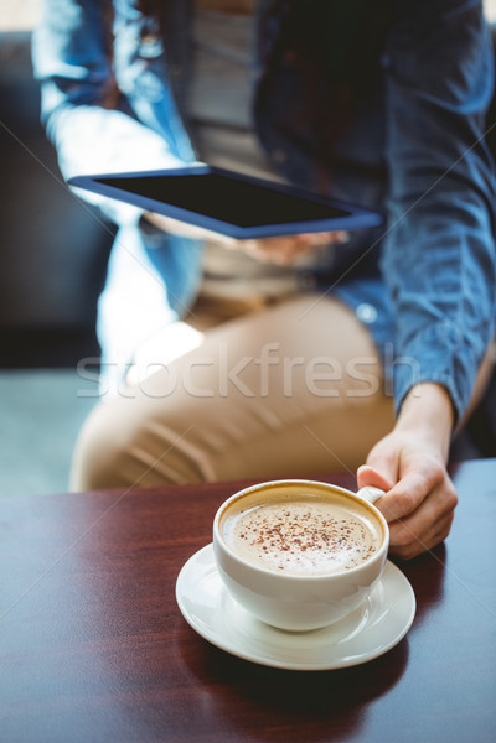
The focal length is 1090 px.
The tablet screen near (225, 197) is how far from the camera? Give it in cm.
92.7
Which of these is closer to the viewer: the white saucer or the tablet?
white saucer
Work out how far the white coffee cup is from the camera's viewpoint. Give it in cm.
68.0
Guess how far the point at (98, 94) is from the lens. Give it in cm.
123.5
Could you work out the distance between the white coffee cup near (292, 552) and the tablet screen near (225, 197)? Give it in cm.
36.2
depth of the point at (133, 155)
Give it in cm.
114.5
the depth at the point at (150, 115)? Give it in cm.
123.6
